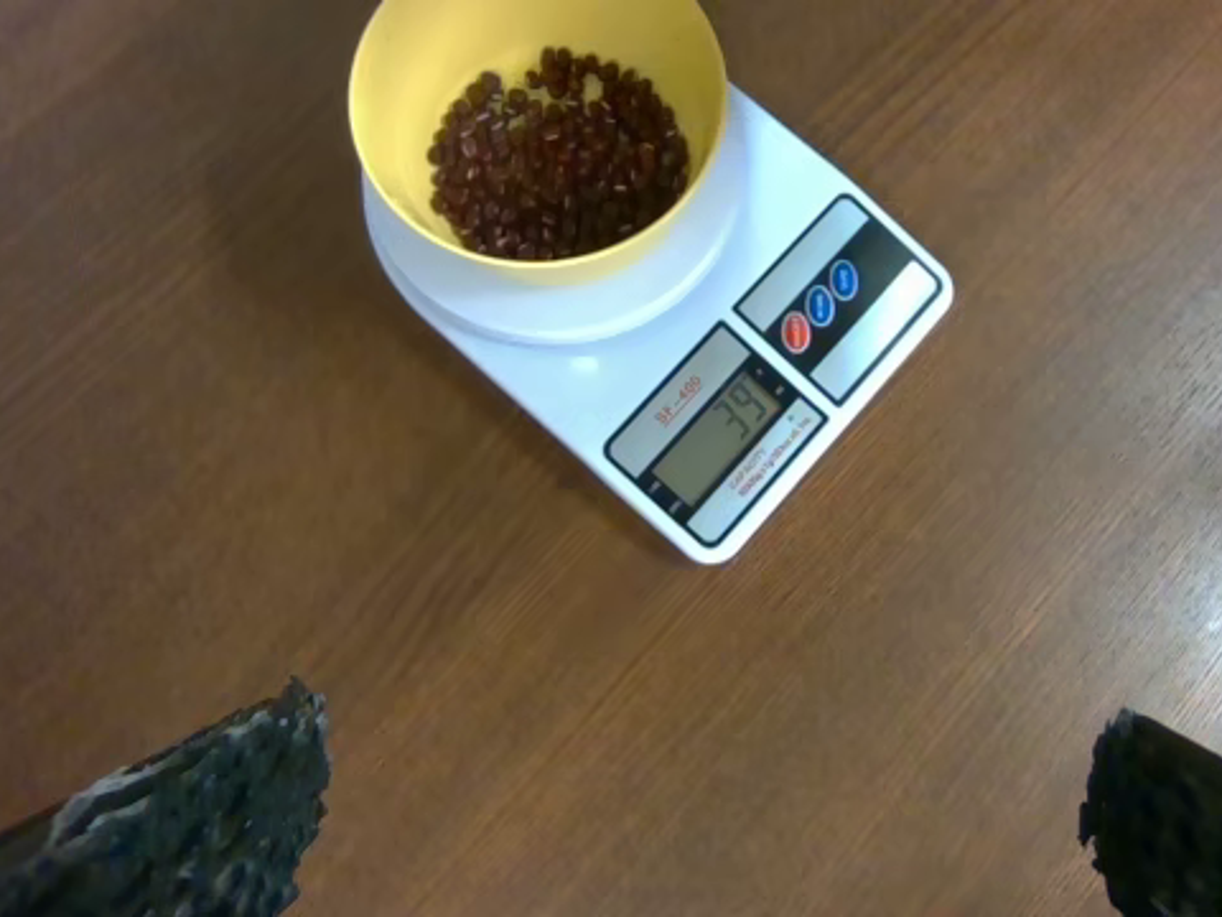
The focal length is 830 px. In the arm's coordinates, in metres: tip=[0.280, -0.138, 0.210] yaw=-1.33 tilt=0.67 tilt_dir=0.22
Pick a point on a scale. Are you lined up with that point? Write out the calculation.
Scale: pixel (701, 365)
Where the gripper would land if lowered vertically: (707, 676)
Error right in the picture ≈ -0.004 m
Error up in the picture ≈ 0.114 m
Picture right, in the arm's axes = (cos(yaw), sin(yaw)) = (cos(-1.33), sin(-1.33)) = (0.238, -0.971)
Picture up, in the arm's axes = (-sin(yaw), cos(yaw)) = (0.971, 0.238)
Move = error right × picture right + error up × picture up = -0.004 × (0.238, -0.971) + 0.114 × (0.971, 0.238) = (0.110, 0.031) m
Target = tip + move = (0.280, -0.138) + (0.110, 0.031) = (0.390, -0.107) m
Length of the move = √(0.110² + 0.031²) = 0.114 m
Lined up (within 0.02 m)? 0.114 ≥ 0.02, so no
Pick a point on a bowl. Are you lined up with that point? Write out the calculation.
Bowl: pixel (434, 39)
Where the gripper would land if lowered vertically: (707, 676)
Error right in the picture ≈ -0.097 m
Error up in the picture ≈ 0.214 m
Picture right, in the arm's axes = (cos(yaw), sin(yaw)) = (cos(-1.33), sin(-1.33)) = (0.238, -0.971)
Picture up, in the arm's axes = (-sin(yaw), cos(yaw)) = (0.971, 0.238)
Move = error right × picture right + error up × picture up = -0.097 × (0.238, -0.971) + 0.214 × (0.971, 0.238) = (0.185, 0.145) m
Target = tip + move = (0.280, -0.138) + (0.185, 0.145) = (0.465, 0.007) m
Length of the move = √(0.185² + 0.145²) = 0.235 m
Lined up (within 0.02 m)? 0.235 ≥ 0.02, so no
